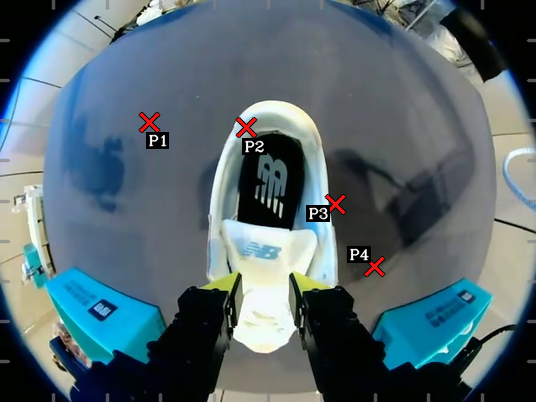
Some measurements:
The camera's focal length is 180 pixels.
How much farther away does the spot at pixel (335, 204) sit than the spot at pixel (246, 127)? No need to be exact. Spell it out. Ten centimetres.
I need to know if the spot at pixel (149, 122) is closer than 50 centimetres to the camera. Yes.
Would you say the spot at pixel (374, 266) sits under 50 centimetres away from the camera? Yes.
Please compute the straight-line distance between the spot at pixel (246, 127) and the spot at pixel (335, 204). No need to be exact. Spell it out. Fifteen centimetres.
